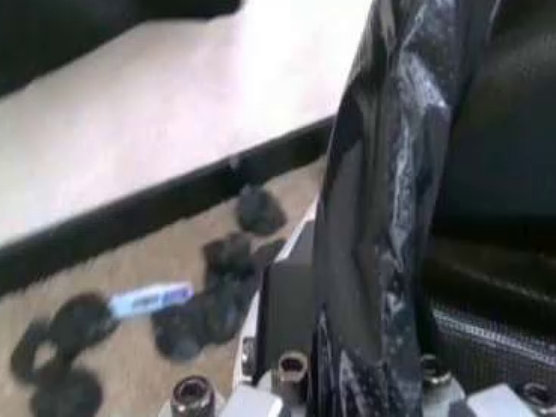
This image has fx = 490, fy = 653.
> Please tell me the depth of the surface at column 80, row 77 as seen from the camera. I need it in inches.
approx. 19.4 inches
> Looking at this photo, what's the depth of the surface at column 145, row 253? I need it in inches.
approx. 24.1 inches
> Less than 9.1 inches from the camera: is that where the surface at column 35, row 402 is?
no
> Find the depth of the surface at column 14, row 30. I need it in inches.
approx. 14.6 inches
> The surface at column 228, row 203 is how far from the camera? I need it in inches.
approx. 26.9 inches
